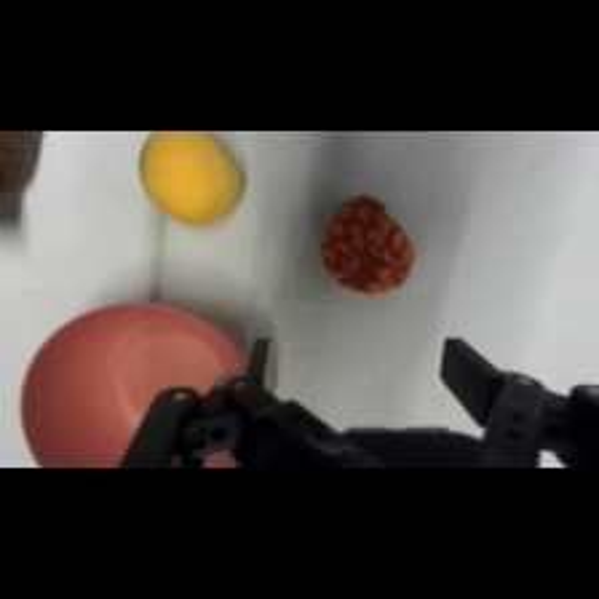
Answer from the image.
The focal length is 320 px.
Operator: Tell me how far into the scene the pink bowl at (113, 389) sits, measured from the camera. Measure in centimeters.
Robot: 28.1
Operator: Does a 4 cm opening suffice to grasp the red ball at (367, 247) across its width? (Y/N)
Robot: N
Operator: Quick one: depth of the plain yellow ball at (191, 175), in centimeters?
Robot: 20.3
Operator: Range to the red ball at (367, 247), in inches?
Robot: 8.7
